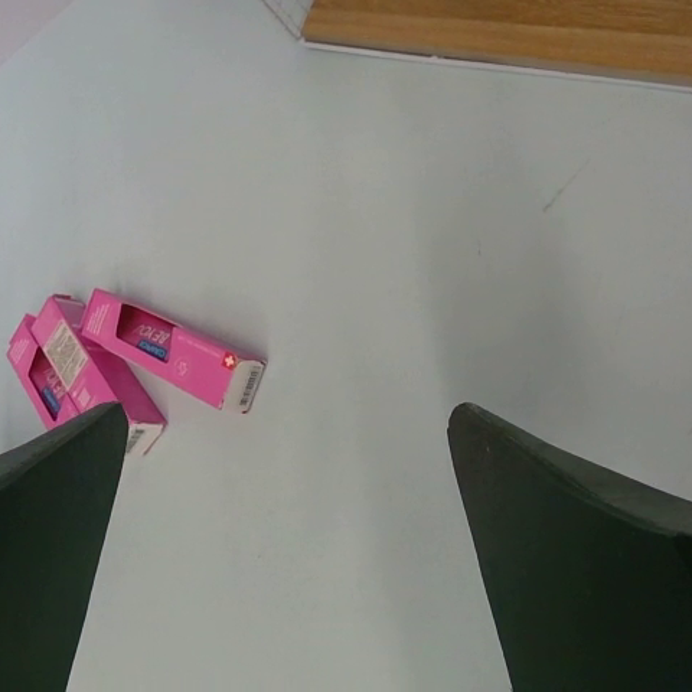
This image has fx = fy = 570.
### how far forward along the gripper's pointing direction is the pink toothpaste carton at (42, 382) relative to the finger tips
19.2 cm

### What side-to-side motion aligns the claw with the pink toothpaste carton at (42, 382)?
20.5 cm left

